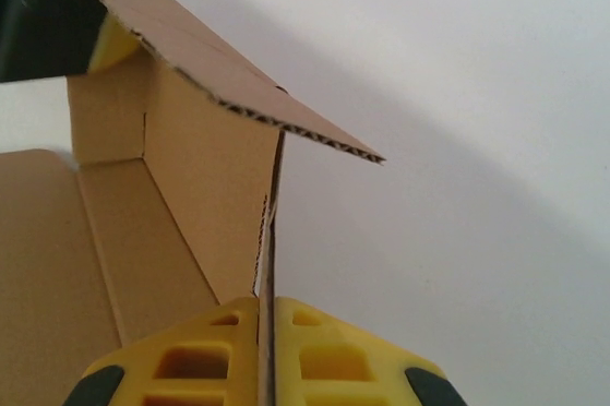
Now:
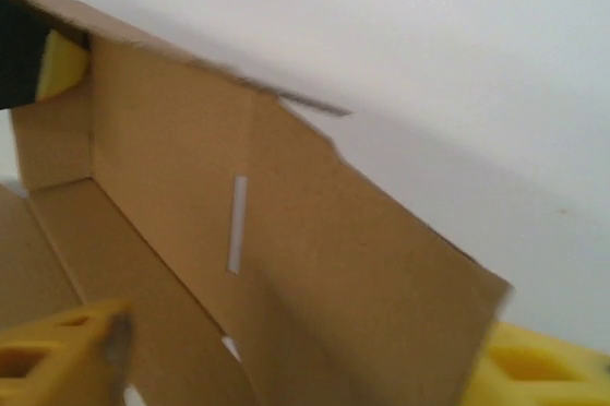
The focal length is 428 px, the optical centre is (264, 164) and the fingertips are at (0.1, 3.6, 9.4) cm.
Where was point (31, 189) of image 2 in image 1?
[82, 163]
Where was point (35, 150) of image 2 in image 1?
[89, 123]
